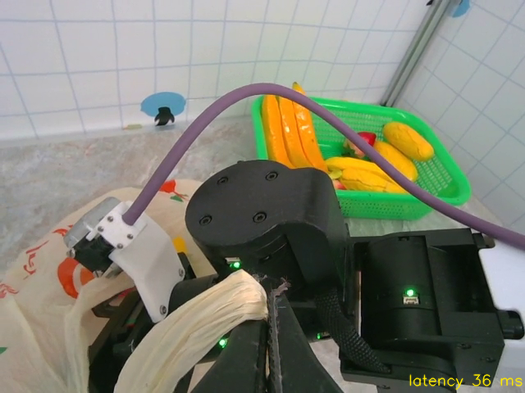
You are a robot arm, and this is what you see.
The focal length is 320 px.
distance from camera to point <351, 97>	875 millimetres
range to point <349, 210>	545 millimetres
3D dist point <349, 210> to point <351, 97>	454 millimetres
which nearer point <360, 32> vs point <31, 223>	point <31, 223>
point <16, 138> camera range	567 millimetres
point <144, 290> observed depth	188 millimetres
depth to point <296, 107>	606 millimetres
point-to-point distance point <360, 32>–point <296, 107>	285 millimetres
